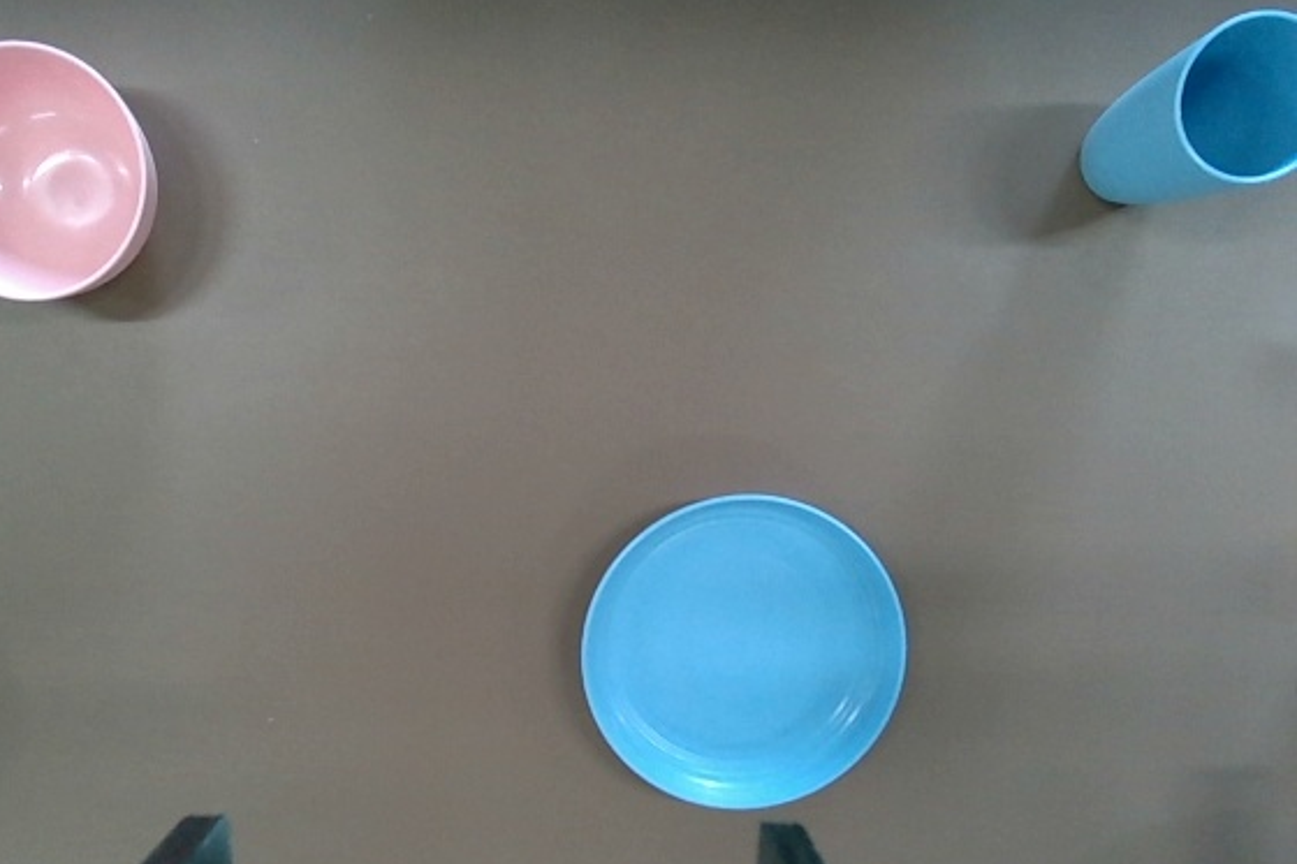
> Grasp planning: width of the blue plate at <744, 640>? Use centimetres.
About 19.9 centimetres.
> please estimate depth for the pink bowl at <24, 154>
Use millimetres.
About 524 millimetres.
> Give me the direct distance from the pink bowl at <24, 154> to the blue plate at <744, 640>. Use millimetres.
About 524 millimetres.
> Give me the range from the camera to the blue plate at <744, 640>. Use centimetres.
About 56.7 centimetres.
